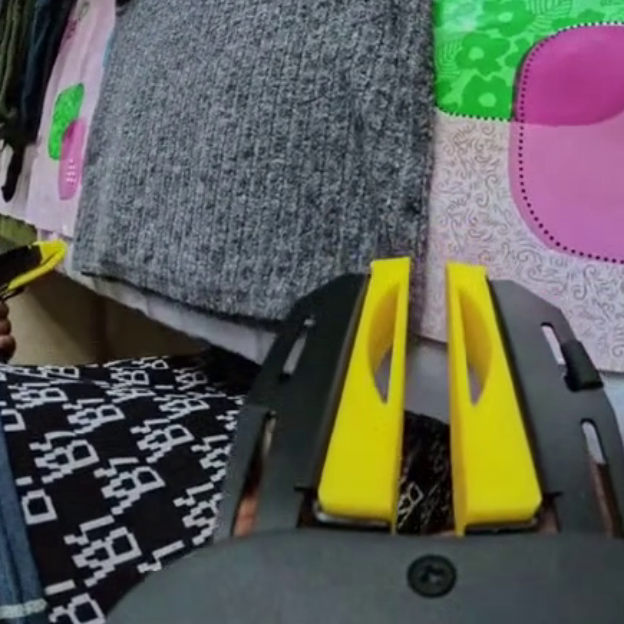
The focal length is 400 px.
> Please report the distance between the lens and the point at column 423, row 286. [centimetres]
About 24.7 cm
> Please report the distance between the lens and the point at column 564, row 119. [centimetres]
About 18.6 cm
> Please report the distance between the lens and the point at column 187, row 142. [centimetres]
About 42.1 cm
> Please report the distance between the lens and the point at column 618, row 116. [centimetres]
About 16.5 cm
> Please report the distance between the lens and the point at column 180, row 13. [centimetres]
About 44.4 cm
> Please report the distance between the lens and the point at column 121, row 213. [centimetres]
About 50.8 cm
